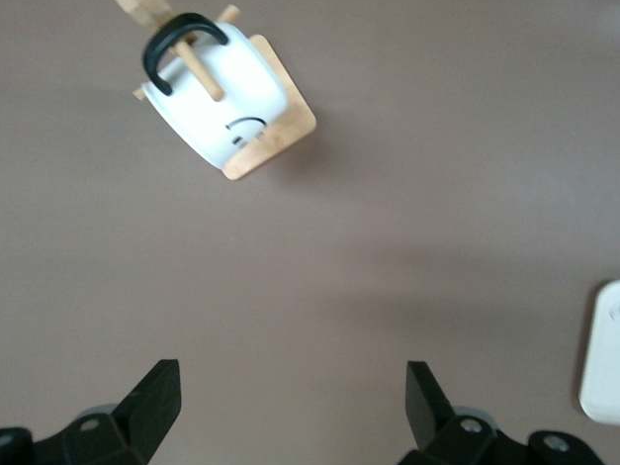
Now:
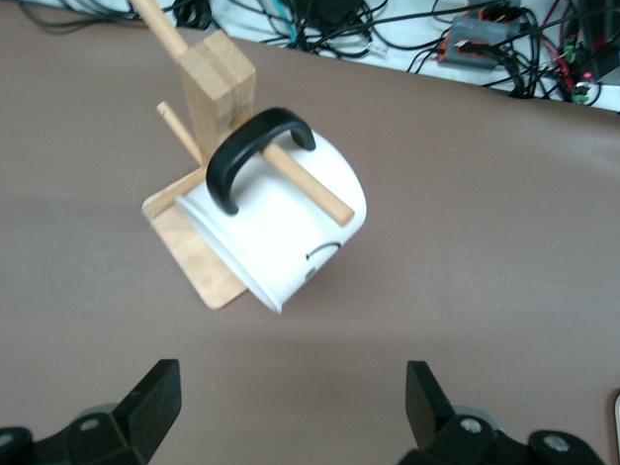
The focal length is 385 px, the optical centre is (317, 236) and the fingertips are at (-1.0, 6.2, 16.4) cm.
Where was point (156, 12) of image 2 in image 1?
out of view
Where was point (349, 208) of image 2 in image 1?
[219, 89]
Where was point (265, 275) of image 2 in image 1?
[198, 143]
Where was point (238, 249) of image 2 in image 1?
[175, 120]
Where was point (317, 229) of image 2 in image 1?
[231, 106]
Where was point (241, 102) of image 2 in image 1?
[158, 11]
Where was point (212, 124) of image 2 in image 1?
[145, 28]
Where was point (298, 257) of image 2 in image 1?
[218, 128]
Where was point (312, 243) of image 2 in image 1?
[229, 117]
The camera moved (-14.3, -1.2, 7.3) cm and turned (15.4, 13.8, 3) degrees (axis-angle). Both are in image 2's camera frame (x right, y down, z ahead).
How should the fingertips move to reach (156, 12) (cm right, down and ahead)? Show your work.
Match in image 1: out of view, so can't triangulate
Depth ~ 18.3 cm
Right of the camera ~ -7.8 cm
Down from the camera ~ -10.8 cm
From the fingertips = (right, down, depth) - fingertips = (-7.8, -10.8, 18.3) - (-1.0, 6.2, 16.4) = (-6.8, -17.0, 1.9) cm
Would closing now pinch that exact spot? no
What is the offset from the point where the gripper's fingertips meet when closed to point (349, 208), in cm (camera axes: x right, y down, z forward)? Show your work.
Match in image 1: (219, 89)
Lens distortion: small
Corrected for the turn = (219, 89) rotated by (-15.4, -13.8, -3) degrees = (116, 199)
Shift in x = 116 - 349 = -233 px
Pixels from centre = 116 - 317 = -201 px
Depth = (focal length * move right - pixels from centre * move ahead) / shift = (385 * (-14.3) - (-201) * 7.3) / (-233) = (-5505.5 - (-1467.3)) / (-233) = -4038.2 / (-233) = 17.3 cm
Right of the camera = (x - centre x) * depth / focal length = (349 - 317) * 17.3 / 385 = 1.4 cm
Down from the camera = (y - centre y) * depth / focal length = (208 - 236) * 17.3 / 385 = -1.3 cm
From the fingertips = (right, down, depth) - fingertips = (1.4, -1.3, 17.3) - (-1.0, 6.2, 16.4) = (2.4, -7.5, 0.9) cm
Would closing now pinch that exact spot? no
